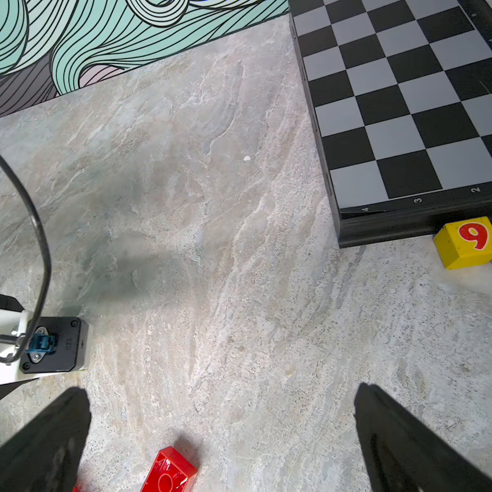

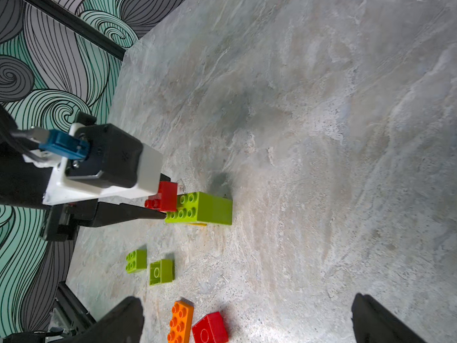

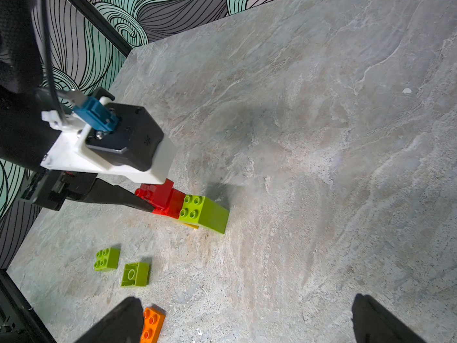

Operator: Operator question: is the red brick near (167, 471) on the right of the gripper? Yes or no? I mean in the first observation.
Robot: No
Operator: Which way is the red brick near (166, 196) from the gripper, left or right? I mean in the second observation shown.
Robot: left
